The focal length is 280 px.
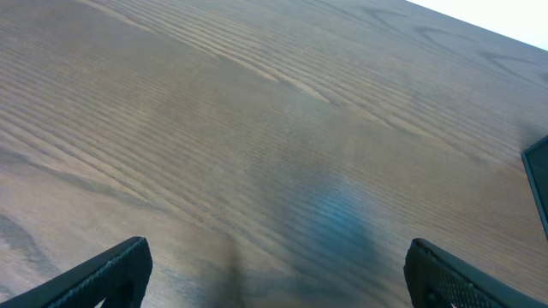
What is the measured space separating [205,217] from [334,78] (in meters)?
0.224

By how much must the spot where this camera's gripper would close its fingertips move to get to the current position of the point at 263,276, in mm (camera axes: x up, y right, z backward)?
(-51, -8, -96)

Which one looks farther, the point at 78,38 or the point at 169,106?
the point at 78,38

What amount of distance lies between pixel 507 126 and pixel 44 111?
496mm

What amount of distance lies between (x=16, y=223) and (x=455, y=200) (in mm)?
348

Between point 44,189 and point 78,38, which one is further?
point 78,38

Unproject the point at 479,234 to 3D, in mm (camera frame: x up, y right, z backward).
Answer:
(-70, 176, -240)

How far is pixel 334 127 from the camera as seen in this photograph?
28.6 centimetres

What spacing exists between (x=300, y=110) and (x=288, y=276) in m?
0.164

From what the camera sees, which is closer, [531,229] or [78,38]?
[531,229]

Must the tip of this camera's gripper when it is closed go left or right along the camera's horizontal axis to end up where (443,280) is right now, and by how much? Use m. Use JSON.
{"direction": "right", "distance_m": 0.046}

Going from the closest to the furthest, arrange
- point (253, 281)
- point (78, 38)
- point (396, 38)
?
point (253, 281) → point (78, 38) → point (396, 38)

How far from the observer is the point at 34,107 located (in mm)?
240

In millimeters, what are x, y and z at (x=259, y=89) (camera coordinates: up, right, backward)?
(70, -19, -300)

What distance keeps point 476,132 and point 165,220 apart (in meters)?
0.344

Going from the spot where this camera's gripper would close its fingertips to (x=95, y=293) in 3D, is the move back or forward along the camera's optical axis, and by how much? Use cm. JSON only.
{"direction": "back", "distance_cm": 2.7}

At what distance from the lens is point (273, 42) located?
0.356 metres

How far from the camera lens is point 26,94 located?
0.807 ft

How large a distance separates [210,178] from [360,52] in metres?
0.275

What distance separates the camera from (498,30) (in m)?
0.502

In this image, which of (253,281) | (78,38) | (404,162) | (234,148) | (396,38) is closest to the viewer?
(253,281)

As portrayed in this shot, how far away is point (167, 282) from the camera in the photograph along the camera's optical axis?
179 mm

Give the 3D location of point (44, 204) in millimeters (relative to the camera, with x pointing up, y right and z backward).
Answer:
(-35, -165, -195)

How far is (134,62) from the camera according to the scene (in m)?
0.292

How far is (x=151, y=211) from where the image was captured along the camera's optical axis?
0.204 meters

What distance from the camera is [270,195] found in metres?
0.228

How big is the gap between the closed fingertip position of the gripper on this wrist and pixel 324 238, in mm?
129
